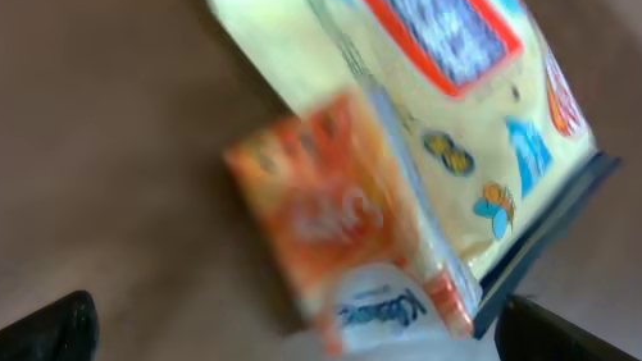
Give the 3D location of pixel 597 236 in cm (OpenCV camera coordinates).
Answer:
(14.8, 3.0, 23.2)

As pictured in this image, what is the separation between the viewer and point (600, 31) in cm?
27.1

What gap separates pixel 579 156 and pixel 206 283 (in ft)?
0.516

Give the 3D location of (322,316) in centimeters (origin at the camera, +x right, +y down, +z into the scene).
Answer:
(0.0, 4.1, 12.7)

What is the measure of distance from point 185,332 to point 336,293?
0.182 ft

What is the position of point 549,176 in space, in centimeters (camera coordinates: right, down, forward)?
(8.6, -0.2, 16.1)

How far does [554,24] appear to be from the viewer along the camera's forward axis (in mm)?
253

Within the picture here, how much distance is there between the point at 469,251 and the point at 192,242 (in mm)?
93

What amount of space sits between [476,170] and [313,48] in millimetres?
73

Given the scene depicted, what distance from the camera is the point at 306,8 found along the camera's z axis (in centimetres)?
15.4

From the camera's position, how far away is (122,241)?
0.447ft

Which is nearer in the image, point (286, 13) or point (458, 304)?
point (458, 304)

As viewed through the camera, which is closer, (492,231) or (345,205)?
(345,205)

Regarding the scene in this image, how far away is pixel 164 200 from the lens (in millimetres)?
144

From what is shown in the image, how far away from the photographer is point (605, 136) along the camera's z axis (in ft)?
0.823

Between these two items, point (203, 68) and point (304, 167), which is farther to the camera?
point (203, 68)

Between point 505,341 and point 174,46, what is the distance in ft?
0.471

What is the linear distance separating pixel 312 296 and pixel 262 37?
0.093m

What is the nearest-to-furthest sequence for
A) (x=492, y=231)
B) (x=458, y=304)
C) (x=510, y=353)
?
1. (x=510, y=353)
2. (x=458, y=304)
3. (x=492, y=231)

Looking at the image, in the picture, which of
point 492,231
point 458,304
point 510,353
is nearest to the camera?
point 510,353

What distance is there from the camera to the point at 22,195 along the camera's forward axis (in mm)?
126

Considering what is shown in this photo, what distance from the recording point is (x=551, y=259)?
0.215 meters

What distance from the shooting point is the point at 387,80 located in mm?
154
